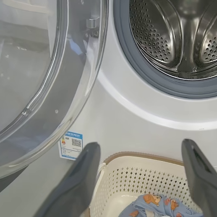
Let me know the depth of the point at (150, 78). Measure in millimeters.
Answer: roughly 433 millimeters
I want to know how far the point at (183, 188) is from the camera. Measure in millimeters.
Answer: roughly 517 millimeters
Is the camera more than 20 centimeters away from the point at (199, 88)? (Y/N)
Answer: Y
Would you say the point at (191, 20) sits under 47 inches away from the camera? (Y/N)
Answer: Y
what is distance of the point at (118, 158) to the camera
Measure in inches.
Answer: roughly 19.6 inches
